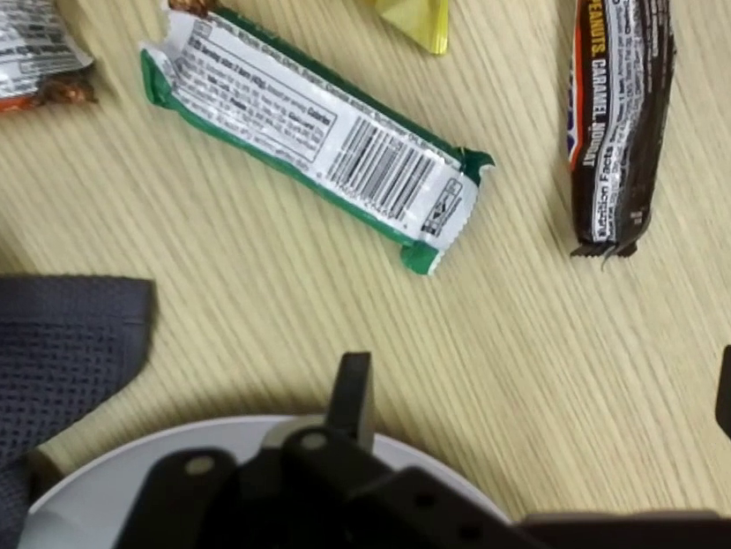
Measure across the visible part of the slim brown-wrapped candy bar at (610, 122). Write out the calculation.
Actual size ≈ 3.6 cm
Edges: (567, 118), (664, 127)
Size in pixels = sqrt((664 - 567)^2 + (127 - 118)^2) = 97 px
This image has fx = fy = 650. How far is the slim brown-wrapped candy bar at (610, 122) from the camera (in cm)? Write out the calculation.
Depth = focal length * actual size / size in pixels = 650 * 3.6 / 97 = 24.1 cm
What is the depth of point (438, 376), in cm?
27.1
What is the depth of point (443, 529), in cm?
8.6
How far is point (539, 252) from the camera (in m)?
0.262
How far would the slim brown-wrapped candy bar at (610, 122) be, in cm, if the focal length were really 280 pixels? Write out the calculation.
Depth = focal length * actual size / size in pixels = 280 * 3.6 / 97 = 10.4 cm
